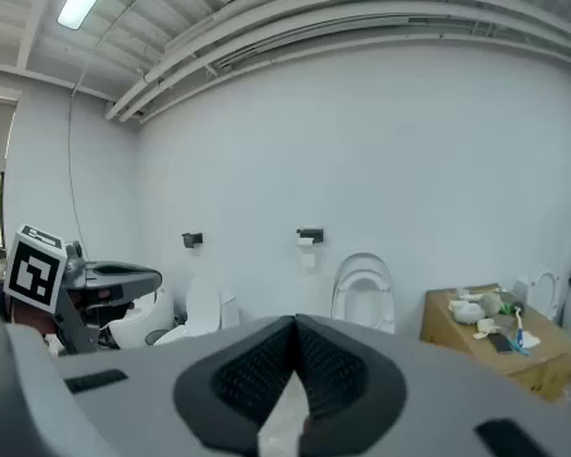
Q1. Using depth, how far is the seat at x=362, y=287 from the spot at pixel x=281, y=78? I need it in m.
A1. 1.64 m.

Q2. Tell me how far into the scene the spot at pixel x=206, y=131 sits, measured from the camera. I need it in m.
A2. 1.55 m.

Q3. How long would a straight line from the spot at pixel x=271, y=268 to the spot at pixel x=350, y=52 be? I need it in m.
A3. 1.80 m.

